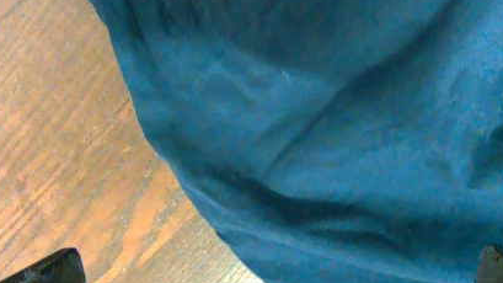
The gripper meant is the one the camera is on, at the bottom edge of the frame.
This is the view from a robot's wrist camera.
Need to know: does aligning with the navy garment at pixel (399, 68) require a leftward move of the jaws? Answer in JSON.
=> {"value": false}
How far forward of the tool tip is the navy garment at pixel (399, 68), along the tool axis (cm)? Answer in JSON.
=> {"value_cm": 10.6}
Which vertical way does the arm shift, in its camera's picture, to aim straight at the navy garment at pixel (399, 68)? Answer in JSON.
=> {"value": "up"}
